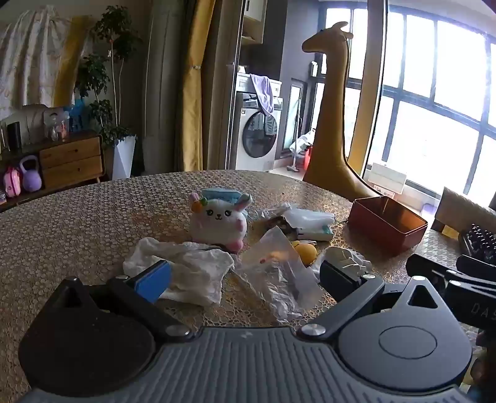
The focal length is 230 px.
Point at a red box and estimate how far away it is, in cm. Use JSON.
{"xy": [372, 224], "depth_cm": 51.1}
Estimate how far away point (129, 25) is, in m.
1.189
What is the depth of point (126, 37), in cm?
125.2
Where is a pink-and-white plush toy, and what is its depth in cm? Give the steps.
Position in the image: (217, 221)
Edges: (190, 222), (246, 223)
Size in the image = √((246 - 190)² + (223 - 222)²) = 56 px
Real size ≈ 10.5 cm
Depth = focal length × real size / size in the image = 230 × 10.5 / 56 = 43.1 cm
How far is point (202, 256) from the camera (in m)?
0.356
